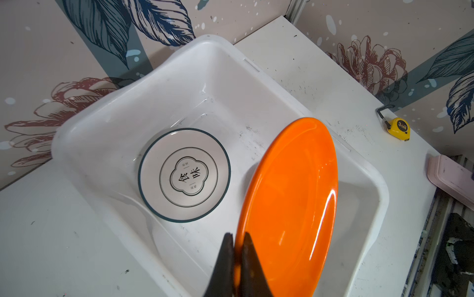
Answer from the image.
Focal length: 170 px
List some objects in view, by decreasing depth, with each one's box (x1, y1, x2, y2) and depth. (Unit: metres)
yellow tape measure: [376, 104, 410, 141]; 0.495 m
white plastic bin: [53, 35, 389, 297]; 0.399 m
white round plate: [138, 128, 230, 222]; 0.350 m

